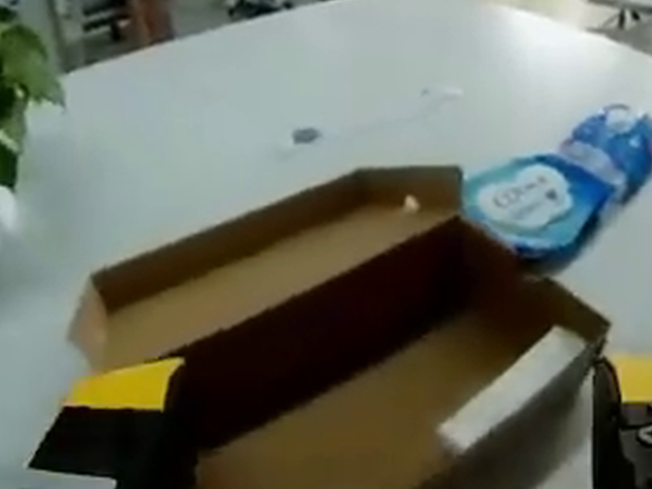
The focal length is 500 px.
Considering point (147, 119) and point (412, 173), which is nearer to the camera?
point (412, 173)

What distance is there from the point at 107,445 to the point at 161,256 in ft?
1.260

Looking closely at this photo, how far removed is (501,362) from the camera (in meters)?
0.378

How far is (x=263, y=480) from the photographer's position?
1.082 ft

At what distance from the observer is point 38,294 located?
48.6cm

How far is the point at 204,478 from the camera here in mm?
332

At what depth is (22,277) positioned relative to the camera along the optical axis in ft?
1.662

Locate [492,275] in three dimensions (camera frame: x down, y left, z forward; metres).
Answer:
(0.027, -0.130, 0.381)

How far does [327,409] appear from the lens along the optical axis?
1.213ft

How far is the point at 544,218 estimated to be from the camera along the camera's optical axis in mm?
451

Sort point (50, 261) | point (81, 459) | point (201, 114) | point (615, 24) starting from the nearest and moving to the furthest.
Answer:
point (81, 459), point (50, 261), point (201, 114), point (615, 24)

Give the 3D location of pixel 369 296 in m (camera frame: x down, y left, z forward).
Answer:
(0.040, -0.032, 0.379)

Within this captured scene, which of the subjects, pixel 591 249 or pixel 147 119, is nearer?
pixel 591 249

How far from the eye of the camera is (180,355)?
319 mm

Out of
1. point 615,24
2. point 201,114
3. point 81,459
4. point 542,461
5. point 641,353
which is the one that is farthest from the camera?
point 615,24

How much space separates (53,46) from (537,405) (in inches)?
127.19

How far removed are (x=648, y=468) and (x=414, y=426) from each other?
303 mm

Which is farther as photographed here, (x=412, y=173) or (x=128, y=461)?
(x=412, y=173)

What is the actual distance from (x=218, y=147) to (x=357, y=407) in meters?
0.432

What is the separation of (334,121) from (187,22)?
2.606 metres

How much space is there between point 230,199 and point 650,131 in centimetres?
52.0

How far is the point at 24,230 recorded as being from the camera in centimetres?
57.1

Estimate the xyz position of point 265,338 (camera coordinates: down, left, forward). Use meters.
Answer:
(0.067, 0.043, 0.347)
